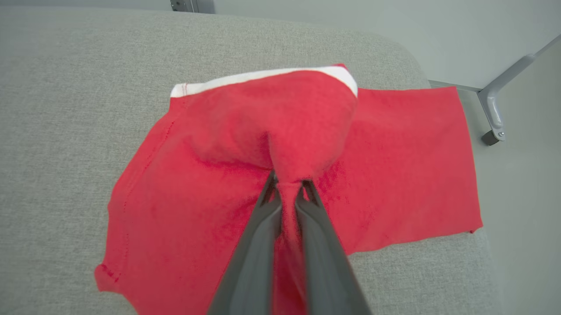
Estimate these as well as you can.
Which is the far one, pixel <122, 197> or pixel <107, 42>?
pixel <107, 42>

Is pixel <39, 209> out past 110 mm from the camera?
yes

which is nearer, pixel <194, 47> or pixel <466, 210>
pixel <466, 210>

What depth would a depth sensor at the camera report for pixel <177, 153>?
approximately 141 mm

Range to pixel <472, 187>?
approximately 193 mm

For the log: distance between pixel <466, 210> and pixel <122, 197>?
approximately 282 mm

